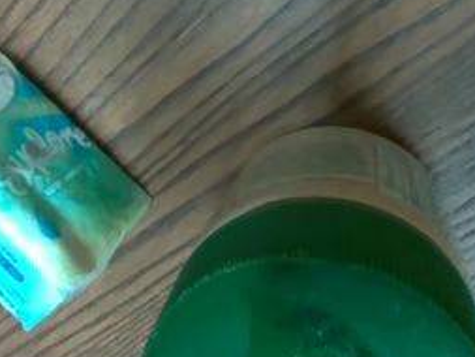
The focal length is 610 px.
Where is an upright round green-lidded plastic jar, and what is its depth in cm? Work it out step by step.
Pixel: (312, 342)
Edges: (173, 289), (468, 289)
Apparent size = 468 - 173 = 295 px
Physical size ≈ 5.2 cm
Distance = focal length · physical size / apparent size = 610 · 5.2 / 295 = 10.8 cm
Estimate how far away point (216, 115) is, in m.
0.188
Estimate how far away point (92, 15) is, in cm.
18.8
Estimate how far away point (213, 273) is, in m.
0.105
